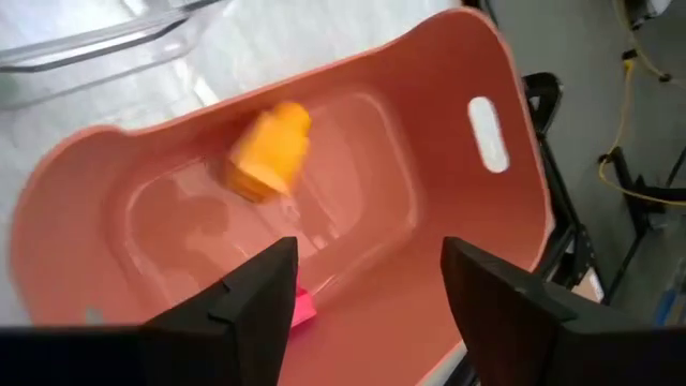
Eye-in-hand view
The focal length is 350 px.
Suppose the arm on whichever side of the frame is closer handles the bin located at [450, 204]. Is that the right-side arm?
Answer:
Yes
Sweeping sideways from the photo's centre, which direction gets you to the edge without ever passing the bin located at [450, 204], right or left?
Answer:
Left
